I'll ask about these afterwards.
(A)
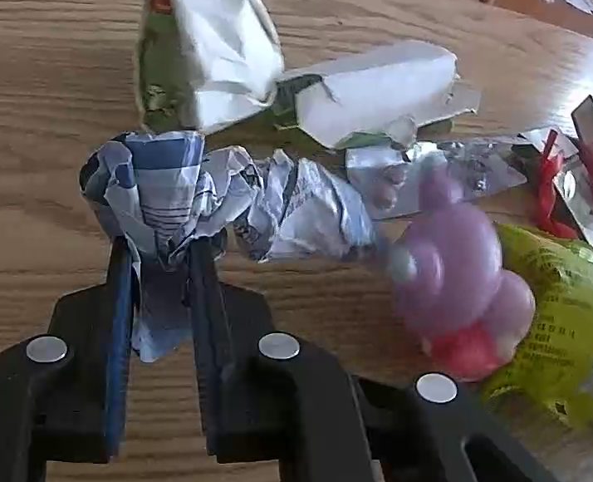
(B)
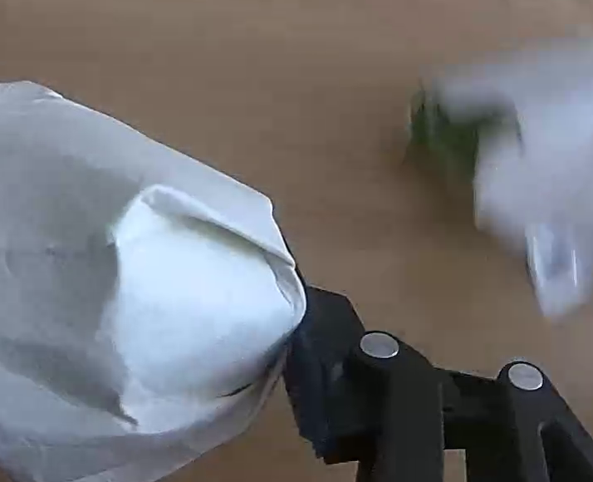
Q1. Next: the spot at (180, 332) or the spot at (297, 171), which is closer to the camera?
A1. spot at (180, 332)

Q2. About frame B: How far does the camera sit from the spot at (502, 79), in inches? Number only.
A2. 6.1

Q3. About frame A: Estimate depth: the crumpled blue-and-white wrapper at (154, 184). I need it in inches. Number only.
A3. 4.4

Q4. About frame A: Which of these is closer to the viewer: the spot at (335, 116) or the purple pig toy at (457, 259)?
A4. purple pig toy at (457, 259)

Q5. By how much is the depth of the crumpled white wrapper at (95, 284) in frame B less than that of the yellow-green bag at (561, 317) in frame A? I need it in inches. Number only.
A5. 4.5

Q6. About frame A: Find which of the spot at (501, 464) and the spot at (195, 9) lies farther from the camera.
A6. spot at (195, 9)

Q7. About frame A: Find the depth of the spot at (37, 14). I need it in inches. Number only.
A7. 8.8

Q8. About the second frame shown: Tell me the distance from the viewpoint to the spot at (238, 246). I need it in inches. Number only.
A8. 3.4

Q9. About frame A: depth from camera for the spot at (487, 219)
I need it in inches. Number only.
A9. 7.2

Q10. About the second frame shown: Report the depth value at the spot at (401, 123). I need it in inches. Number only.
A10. 7.0

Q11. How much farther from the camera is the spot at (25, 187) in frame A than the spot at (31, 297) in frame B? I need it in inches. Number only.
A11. 4.4

